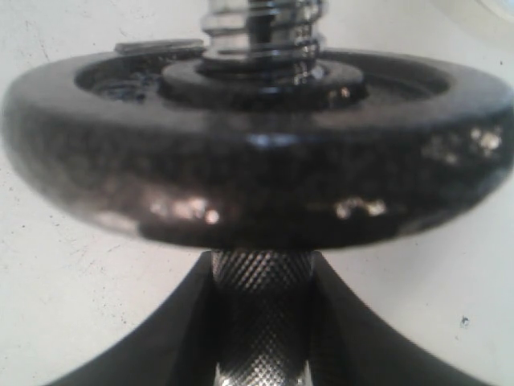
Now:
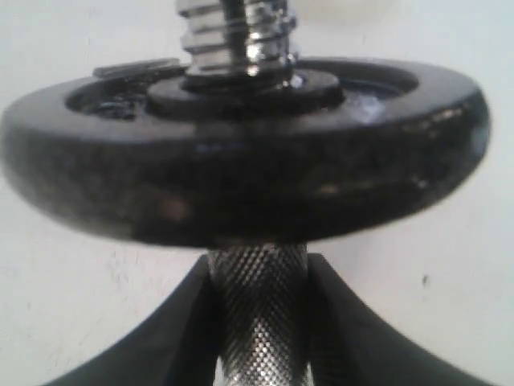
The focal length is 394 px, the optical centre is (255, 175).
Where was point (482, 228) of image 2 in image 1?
out of view
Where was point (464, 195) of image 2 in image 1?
out of view
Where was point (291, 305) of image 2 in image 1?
moved
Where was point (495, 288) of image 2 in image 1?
out of view
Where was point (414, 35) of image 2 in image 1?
out of view
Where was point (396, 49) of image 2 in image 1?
out of view
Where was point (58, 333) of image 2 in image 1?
[97, 230]
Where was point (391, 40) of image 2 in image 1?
out of view
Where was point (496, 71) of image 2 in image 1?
out of view
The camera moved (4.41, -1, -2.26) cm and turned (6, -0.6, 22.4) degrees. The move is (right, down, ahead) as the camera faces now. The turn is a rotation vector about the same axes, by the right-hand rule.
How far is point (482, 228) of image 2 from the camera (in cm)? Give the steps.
Same point in image 1: out of view, so can't triangulate
Depth by eye: about 23.4 cm
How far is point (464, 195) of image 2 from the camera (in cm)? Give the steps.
Same point in image 1: out of view, so can't triangulate
Depth by eye: about 23.5 cm
